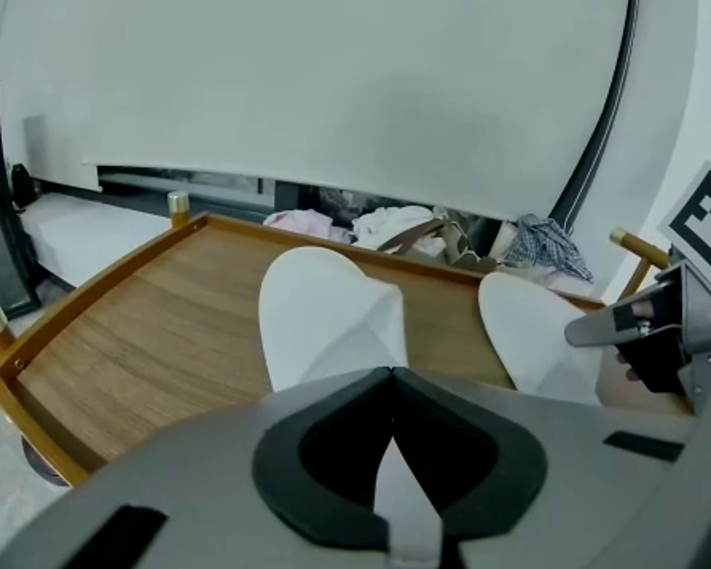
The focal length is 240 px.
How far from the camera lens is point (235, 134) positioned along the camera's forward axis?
21.57 inches

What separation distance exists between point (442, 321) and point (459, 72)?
0.601 metres

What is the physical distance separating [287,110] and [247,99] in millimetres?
114

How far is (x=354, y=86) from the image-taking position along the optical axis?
1.521 feet

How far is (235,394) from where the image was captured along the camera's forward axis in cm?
14.0

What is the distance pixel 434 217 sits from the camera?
0.590 metres

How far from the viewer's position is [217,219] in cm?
28.7

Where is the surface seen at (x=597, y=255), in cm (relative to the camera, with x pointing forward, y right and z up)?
(48.0, 68.0, 6.1)

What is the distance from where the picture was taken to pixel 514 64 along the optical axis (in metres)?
0.372

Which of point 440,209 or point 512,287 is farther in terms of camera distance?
point 440,209

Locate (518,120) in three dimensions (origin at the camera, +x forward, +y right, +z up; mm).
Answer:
(465, 435, 440)

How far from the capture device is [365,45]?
0.399 m

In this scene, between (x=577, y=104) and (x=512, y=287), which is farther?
(x=577, y=104)

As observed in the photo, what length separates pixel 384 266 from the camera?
28.7cm

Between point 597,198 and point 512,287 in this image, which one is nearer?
point 512,287

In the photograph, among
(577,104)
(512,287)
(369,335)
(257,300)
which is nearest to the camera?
(369,335)

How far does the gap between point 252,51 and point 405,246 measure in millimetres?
623

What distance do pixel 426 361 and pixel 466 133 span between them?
607mm

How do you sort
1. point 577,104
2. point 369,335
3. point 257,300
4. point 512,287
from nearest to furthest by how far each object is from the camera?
1. point 369,335
2. point 257,300
3. point 512,287
4. point 577,104

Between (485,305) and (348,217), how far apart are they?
0.732 meters

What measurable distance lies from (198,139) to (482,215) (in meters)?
0.888

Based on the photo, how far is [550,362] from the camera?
174 mm

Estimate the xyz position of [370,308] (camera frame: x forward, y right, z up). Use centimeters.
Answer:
(17.1, 1.0, -1.7)
